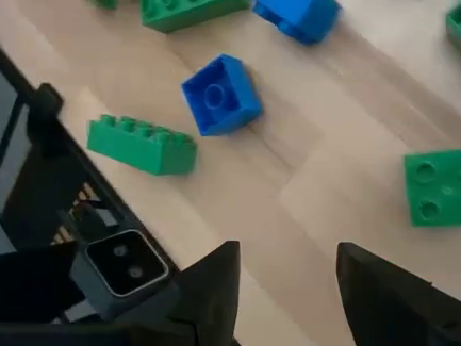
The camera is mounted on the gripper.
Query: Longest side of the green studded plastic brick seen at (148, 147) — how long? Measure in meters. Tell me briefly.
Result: Estimated 0.069m.
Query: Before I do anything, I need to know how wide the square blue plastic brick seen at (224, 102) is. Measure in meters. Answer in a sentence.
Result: I'd put it at 0.037m.
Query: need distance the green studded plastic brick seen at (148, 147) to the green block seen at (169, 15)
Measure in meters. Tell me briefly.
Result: Straight line: 0.075m.
